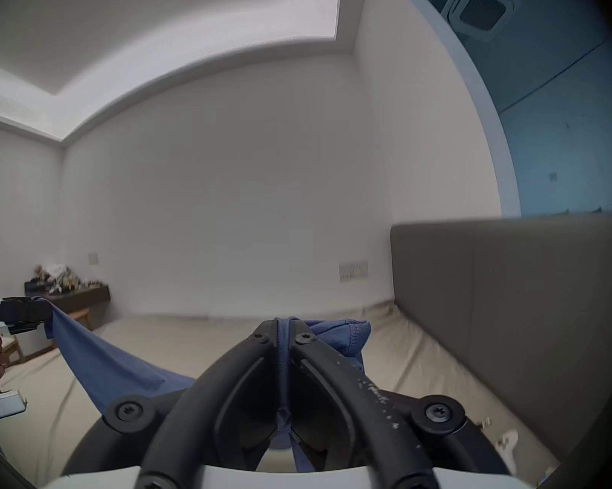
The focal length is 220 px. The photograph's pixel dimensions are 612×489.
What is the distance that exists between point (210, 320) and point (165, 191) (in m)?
0.955

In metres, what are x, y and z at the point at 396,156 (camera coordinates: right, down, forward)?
(0.514, -0.481, 1.071)

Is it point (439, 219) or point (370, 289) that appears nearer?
point (439, 219)

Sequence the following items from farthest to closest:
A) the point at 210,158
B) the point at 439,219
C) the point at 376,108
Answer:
the point at 210,158, the point at 376,108, the point at 439,219

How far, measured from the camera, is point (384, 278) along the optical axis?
1.297 metres

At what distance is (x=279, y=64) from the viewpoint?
122.4 cm

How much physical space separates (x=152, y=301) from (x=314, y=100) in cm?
188.3

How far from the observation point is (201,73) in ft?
3.905

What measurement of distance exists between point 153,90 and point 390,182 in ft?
6.582

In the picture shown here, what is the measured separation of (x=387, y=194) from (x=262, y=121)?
943 millimetres

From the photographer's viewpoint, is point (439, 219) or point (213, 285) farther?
point (213, 285)

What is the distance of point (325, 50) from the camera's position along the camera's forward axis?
118.6cm

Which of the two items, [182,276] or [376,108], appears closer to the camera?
[376,108]

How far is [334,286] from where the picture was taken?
130.5 centimetres

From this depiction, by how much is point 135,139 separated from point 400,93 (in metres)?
1.939

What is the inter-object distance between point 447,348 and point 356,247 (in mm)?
776

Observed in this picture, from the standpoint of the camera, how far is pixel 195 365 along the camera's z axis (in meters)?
0.761

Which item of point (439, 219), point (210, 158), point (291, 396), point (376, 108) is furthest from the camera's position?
point (210, 158)

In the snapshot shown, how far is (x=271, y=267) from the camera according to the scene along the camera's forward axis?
1.301 m

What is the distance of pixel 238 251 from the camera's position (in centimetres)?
129.7

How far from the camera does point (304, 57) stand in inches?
47.98

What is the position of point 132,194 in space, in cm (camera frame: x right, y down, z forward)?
(-134.7, -37.1, 128.1)

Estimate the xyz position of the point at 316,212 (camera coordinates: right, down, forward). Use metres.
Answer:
(0.065, -0.191, 1.278)
